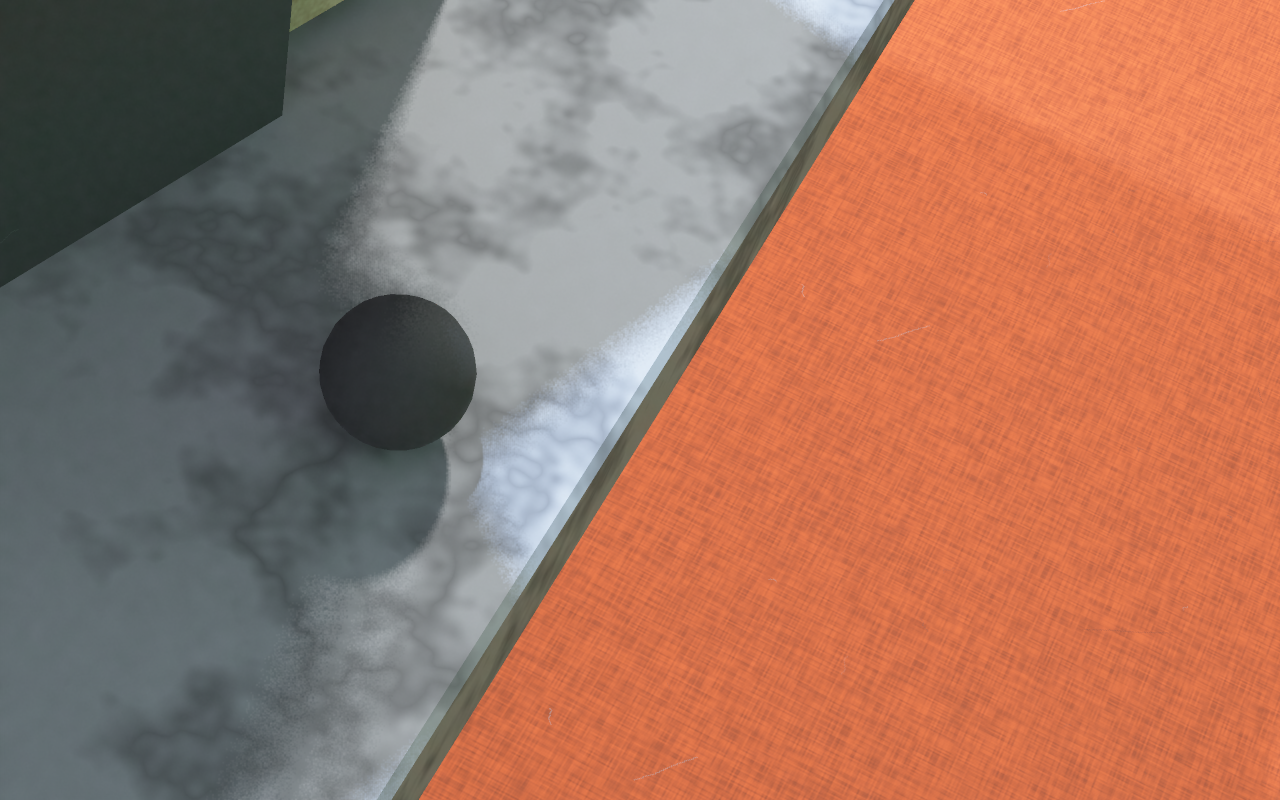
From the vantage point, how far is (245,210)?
535 mm

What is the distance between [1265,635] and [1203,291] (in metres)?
0.241

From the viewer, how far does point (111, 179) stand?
517 millimetres

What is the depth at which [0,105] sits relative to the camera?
1.546 ft

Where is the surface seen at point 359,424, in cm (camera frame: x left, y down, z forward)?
(5.5, 0.5, 48.6)

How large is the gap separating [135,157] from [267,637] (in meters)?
0.113

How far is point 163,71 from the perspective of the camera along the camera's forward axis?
50.6 cm

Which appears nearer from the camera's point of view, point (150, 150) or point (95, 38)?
point (95, 38)

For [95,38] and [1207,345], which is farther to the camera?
[1207,345]

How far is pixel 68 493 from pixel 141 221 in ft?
0.237

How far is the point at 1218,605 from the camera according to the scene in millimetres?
1329

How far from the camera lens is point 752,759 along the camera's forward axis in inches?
48.06

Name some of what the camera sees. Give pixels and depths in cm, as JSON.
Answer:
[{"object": "ball", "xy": [397, 372], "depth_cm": 48.0}]

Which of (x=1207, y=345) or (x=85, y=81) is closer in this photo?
(x=85, y=81)

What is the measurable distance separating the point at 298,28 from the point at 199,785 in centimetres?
19.7

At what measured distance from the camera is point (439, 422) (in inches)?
19.20

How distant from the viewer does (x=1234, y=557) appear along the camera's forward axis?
1351 mm

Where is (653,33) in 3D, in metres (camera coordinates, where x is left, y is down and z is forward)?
(-0.003, -0.087, 0.591)
